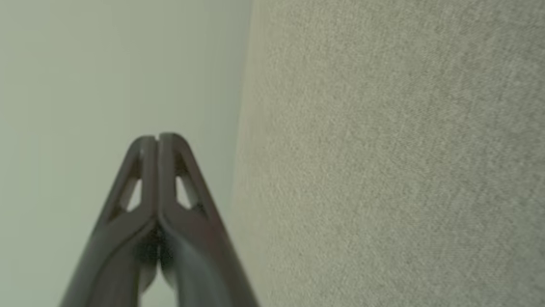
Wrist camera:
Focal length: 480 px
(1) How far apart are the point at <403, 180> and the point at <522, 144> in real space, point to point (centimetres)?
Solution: 6.3
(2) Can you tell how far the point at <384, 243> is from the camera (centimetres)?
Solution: 25.9
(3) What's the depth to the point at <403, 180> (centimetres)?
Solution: 23.9
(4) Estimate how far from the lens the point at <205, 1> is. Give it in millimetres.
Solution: 753
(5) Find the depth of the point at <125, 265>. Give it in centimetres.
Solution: 7.4
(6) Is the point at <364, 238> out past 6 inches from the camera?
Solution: yes
